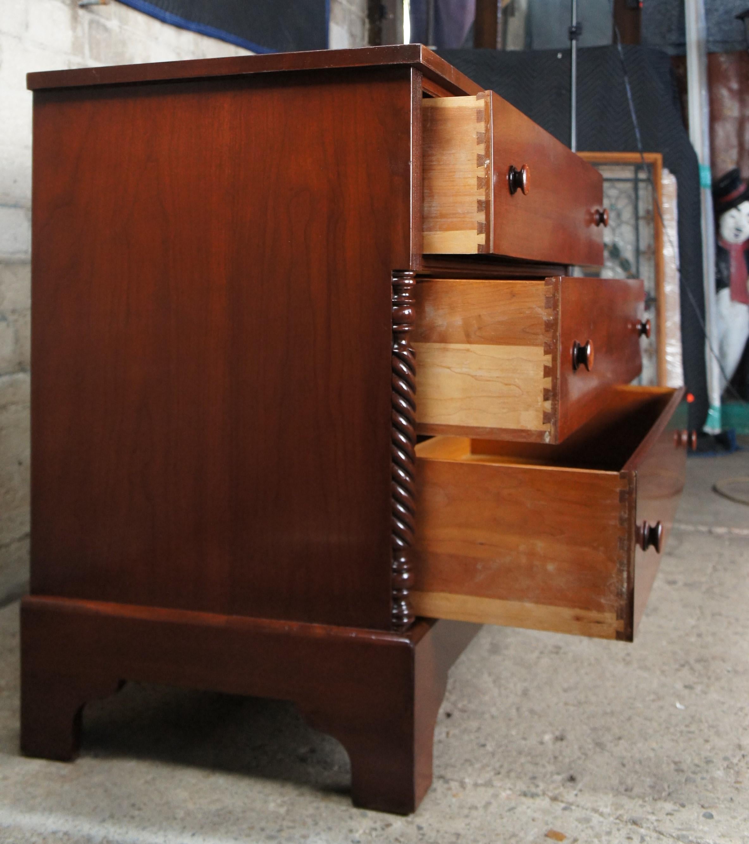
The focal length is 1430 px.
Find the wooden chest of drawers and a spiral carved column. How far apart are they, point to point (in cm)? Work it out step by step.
Wooden chest of drawers: pixel (317, 394), depth ≈ 164.5 cm
Spiral carved column: pixel (404, 446), depth ≈ 162.0 cm
Gap in the image plane ≈ 11.6 cm
Depth gap = 164.5 - 162.0 = 2.5 cm
Distance = √(gap in the image plane² + depth gap²) = √(11.6² + 2.5²) = 11.9 cm
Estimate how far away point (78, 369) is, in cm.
173.5
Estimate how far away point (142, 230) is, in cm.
169.4
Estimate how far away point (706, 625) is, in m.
2.28
